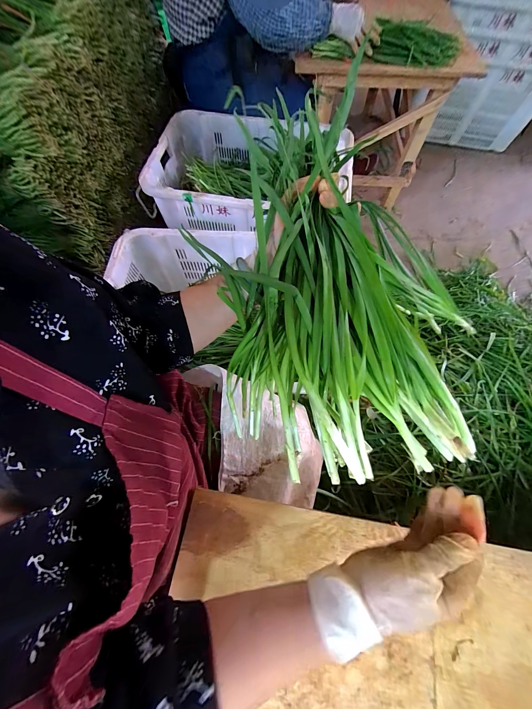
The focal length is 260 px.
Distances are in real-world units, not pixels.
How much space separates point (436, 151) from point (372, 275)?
1.967 metres

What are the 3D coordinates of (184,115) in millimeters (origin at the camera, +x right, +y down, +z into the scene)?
(-315, -927, 991)

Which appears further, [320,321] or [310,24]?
[310,24]

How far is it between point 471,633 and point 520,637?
5.6cm

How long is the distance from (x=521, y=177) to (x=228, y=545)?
91.70 inches

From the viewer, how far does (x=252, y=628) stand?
21.5 centimetres

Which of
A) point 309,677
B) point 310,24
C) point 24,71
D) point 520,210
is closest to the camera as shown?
point 309,677

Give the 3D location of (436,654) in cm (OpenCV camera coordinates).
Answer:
(19.1, 33.7, 28.6)

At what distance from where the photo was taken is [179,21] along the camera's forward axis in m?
0.845

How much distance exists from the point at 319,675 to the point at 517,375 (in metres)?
0.851

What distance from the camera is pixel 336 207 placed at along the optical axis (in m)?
0.270

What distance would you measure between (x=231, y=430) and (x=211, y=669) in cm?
24.4

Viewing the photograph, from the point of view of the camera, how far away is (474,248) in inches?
49.38

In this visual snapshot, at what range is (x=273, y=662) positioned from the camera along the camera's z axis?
0.198 meters

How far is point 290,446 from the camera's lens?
0.215 meters

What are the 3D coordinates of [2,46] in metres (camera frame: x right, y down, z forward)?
(-0.672, -0.787, 0.651)

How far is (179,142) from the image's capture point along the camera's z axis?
3.416 ft

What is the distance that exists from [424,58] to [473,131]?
101.8cm

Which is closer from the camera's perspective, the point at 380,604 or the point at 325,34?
the point at 380,604

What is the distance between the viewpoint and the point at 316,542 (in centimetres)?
32.6

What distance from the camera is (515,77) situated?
1297mm

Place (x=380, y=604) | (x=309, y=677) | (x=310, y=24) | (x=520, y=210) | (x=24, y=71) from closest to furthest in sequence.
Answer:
(x=380, y=604)
(x=309, y=677)
(x=24, y=71)
(x=310, y=24)
(x=520, y=210)

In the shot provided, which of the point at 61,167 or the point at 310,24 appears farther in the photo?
the point at 310,24
